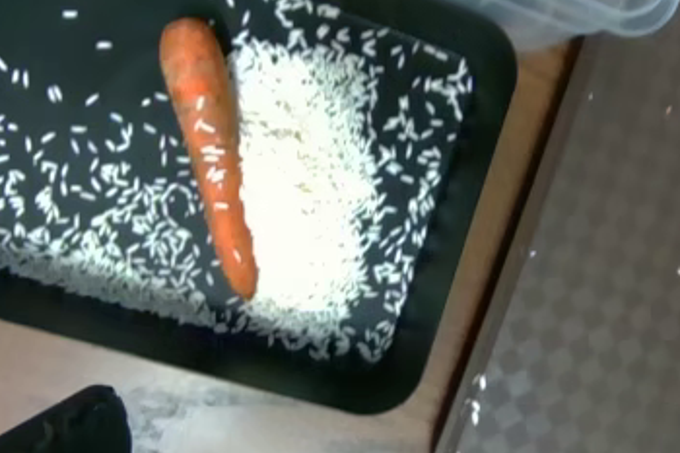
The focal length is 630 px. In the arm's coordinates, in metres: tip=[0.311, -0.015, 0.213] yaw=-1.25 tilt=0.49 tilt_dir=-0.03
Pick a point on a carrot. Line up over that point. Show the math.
Carrot: at (193, 63)
Where the gripper would land: (322, 263)
Error right in the image ~ -0.059 m
Error up in the image ~ 0.090 m
Image right, in the arm's axes = (cos(yaw), sin(yaw)) = (cos(-1.25), sin(-1.25)) = (0.315, -0.949)
Image up, in the arm's axes = (-sin(yaw), cos(yaw)) = (0.949, 0.315)
Move = error right * image right + error up * image up = -0.059 * (0.315, -0.949) + 0.090 * (0.949, 0.315) = (0.067, 0.084) m
Target = tip + move = (0.311, -0.015) + (0.067, 0.084) = (0.378, 0.069) m
Length of the move = sqrt(0.067**2 + 0.084**2) = 0.107 m
Lined up to begin with (within 0.02 m)? 0.107 >= 0.02, so no
